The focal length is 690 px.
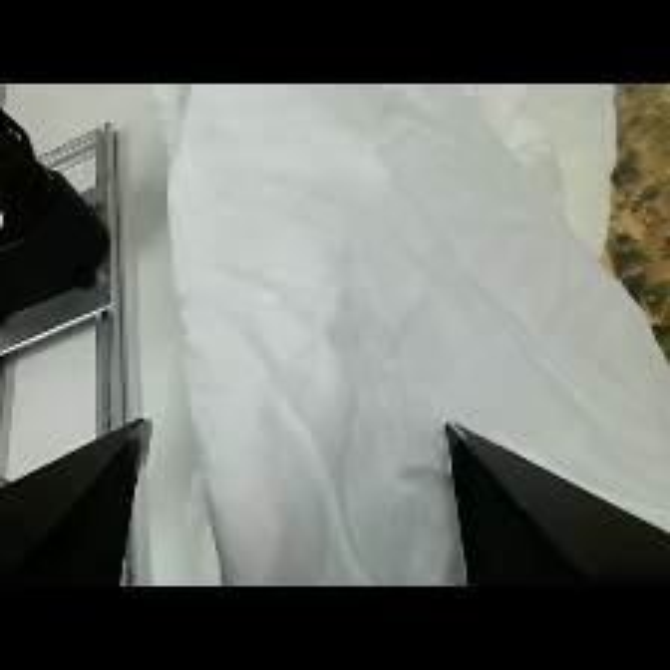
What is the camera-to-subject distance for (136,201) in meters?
0.747

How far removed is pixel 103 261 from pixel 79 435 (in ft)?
0.638

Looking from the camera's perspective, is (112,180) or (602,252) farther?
(112,180)

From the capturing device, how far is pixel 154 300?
64.5cm

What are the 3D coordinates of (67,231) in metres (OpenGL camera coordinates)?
(-0.209, 0.131, -0.642)

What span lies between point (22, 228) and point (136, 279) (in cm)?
11.3

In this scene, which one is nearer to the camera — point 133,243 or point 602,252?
point 602,252

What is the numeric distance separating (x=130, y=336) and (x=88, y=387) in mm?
60

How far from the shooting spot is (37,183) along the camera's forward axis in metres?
0.621

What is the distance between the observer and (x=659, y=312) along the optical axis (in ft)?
1.524

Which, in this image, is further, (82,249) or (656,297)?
(82,249)

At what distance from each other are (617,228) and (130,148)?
554 mm

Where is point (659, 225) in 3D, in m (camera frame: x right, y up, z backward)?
(0.267, 0.105, -0.498)

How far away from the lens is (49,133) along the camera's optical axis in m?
0.913

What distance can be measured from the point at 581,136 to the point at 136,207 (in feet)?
1.453

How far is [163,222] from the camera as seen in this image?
27.76 inches

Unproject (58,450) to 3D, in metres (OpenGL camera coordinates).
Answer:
(-0.197, -0.067, -0.582)

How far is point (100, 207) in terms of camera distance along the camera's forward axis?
74.4 cm

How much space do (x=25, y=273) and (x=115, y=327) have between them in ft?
0.322

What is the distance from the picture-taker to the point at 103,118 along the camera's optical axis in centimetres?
87.9

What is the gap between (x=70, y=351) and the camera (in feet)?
2.123
